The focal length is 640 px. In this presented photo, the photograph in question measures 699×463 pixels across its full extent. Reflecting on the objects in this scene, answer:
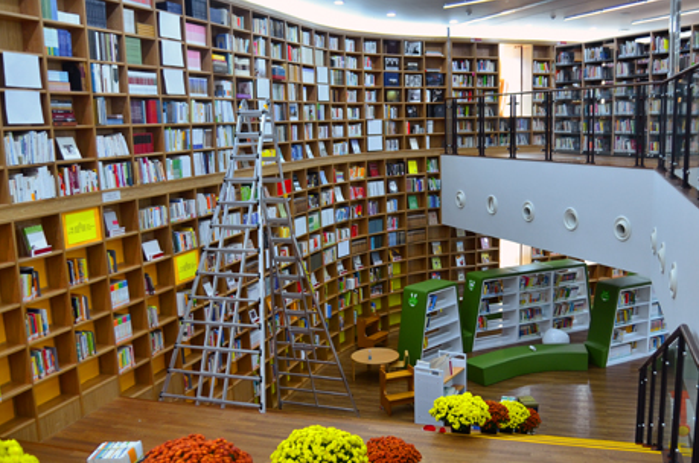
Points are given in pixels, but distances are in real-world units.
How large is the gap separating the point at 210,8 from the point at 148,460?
20.6 ft

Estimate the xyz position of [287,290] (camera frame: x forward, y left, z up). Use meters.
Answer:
(9.23, 0.89, -0.85)

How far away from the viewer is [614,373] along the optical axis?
9.85m

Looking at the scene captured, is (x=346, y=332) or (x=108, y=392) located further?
(x=346, y=332)

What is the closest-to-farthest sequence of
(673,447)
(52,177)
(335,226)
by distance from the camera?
1. (673,447)
2. (52,177)
3. (335,226)

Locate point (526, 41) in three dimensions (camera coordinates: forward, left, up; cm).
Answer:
(1302, -362, 387)

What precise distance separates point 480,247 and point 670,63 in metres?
5.75

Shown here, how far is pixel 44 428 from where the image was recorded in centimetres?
539

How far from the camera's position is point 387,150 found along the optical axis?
38.7 feet

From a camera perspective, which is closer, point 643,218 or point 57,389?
point 57,389

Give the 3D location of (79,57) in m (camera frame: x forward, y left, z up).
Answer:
(5.76, 2.34, 1.51)

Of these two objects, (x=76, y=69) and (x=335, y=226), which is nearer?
(x=76, y=69)

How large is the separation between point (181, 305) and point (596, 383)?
6260mm

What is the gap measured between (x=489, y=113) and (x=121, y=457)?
8.38m

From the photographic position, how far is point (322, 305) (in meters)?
10.2

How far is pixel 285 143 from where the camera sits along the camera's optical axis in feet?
30.6

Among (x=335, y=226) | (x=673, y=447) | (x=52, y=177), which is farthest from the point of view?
(x=335, y=226)

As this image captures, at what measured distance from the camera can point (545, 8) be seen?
36.4 ft

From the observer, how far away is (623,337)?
10592 mm

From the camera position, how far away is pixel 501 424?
6012 millimetres

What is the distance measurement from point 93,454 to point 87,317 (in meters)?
1.81

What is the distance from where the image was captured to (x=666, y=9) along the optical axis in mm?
11617

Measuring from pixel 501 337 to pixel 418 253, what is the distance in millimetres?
2373
